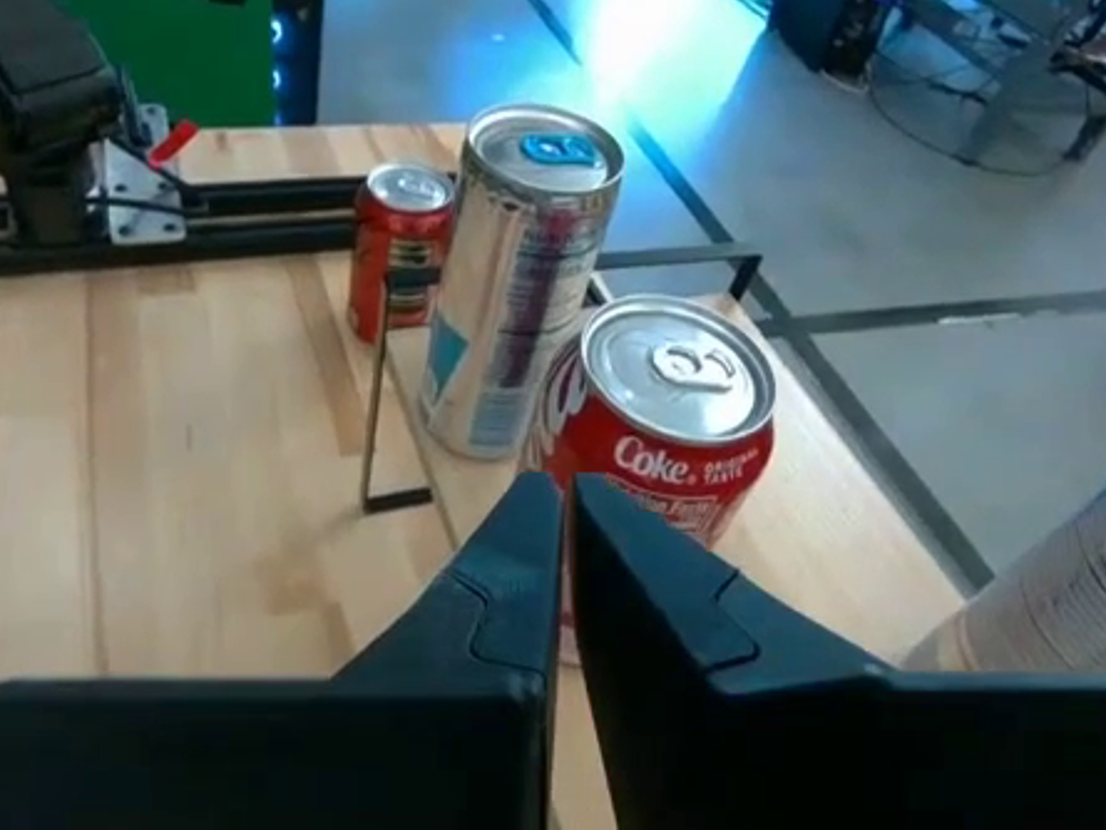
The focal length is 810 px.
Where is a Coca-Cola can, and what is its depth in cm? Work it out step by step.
Position in the image: (669, 433)
Edges: (583, 369), (770, 456)
Size in pixels = √((770 − 583)² + (456 − 369)²) = 206 px
Real size ≈ 5.5 cm
Distance = focal length × real size / size in pixels = 810 × 5.5 / 206 = 21.6 cm
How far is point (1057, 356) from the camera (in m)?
2.167
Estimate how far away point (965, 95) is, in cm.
319.4
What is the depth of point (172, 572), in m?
0.436
